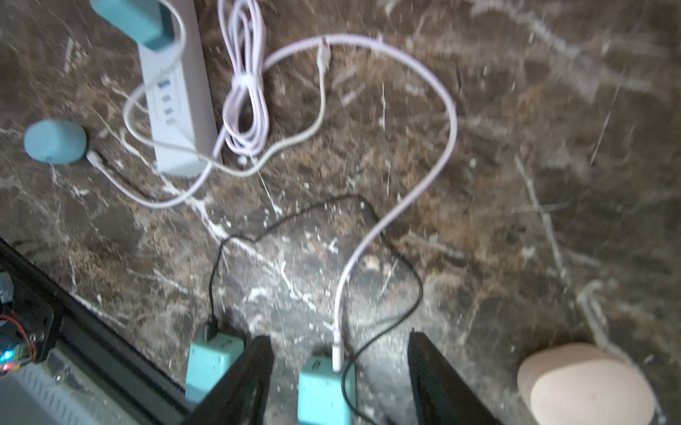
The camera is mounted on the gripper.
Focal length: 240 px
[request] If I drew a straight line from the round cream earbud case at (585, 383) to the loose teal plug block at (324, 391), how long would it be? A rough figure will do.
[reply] Close to 16 centimetres.
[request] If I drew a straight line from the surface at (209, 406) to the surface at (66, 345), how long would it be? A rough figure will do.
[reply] Close to 37 centimetres.
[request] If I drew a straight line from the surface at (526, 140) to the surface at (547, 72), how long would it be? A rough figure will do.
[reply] Close to 5 centimetres.
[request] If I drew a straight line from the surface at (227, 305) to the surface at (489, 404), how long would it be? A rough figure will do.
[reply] Close to 22 centimetres.
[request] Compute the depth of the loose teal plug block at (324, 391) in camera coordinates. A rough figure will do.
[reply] Approximately 17 centimetres.
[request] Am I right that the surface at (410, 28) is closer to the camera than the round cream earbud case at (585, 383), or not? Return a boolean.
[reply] false
